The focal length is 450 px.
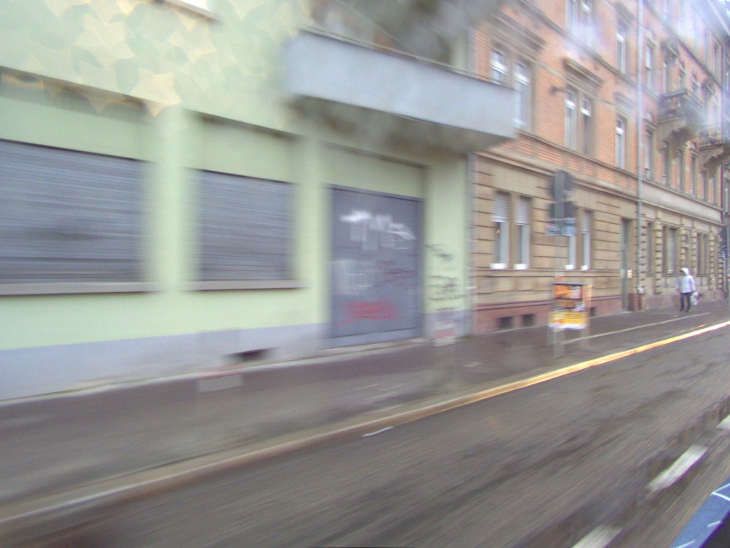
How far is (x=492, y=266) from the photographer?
10930 millimetres

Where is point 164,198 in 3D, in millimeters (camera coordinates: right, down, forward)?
(-2681, -964, 6025)

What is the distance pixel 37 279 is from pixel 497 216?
957 centimetres

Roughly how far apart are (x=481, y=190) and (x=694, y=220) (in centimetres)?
1722

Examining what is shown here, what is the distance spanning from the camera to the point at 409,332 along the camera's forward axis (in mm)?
9353

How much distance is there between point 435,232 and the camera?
31.5ft

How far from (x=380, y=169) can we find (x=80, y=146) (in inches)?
197

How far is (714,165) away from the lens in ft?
78.7

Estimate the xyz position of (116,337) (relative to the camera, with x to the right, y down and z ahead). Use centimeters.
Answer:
(-311, 76, 567)

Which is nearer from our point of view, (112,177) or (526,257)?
(112,177)

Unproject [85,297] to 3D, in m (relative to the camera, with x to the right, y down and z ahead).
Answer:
(-3.37, 0.27, 5.44)

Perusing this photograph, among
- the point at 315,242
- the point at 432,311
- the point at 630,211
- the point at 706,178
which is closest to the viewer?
the point at 315,242

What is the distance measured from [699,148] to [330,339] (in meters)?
23.2

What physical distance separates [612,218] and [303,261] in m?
12.6

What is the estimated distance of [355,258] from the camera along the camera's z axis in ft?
27.5

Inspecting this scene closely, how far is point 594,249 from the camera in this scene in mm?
14846

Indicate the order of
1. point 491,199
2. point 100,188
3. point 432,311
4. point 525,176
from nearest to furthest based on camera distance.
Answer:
point 100,188
point 432,311
point 491,199
point 525,176

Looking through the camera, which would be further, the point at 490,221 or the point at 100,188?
the point at 490,221

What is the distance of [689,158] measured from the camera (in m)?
21.1

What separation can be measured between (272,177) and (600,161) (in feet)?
39.6

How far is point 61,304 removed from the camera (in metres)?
5.30

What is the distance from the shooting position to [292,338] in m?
7.32
